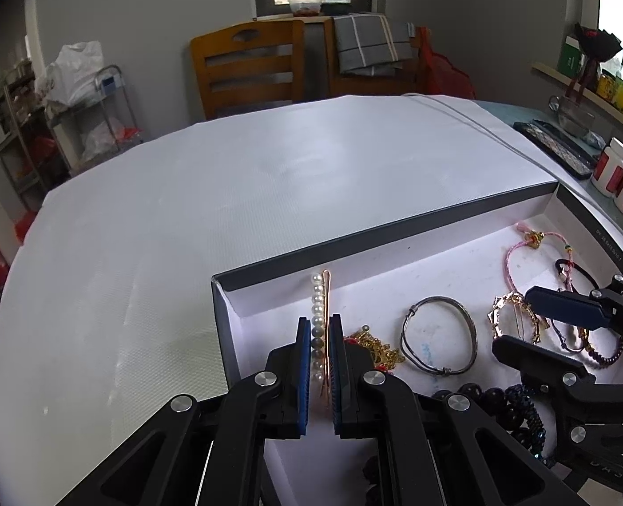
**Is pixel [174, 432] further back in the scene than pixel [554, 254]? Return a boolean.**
False

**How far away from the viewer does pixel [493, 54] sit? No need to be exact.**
65 cm

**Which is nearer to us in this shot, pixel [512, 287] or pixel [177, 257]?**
Pixel [512, 287]

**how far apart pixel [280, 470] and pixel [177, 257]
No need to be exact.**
16 cm

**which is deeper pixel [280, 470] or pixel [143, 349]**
Pixel [143, 349]

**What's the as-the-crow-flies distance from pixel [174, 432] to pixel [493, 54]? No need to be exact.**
123 cm

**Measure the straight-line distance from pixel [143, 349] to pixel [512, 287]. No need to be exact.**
24 cm

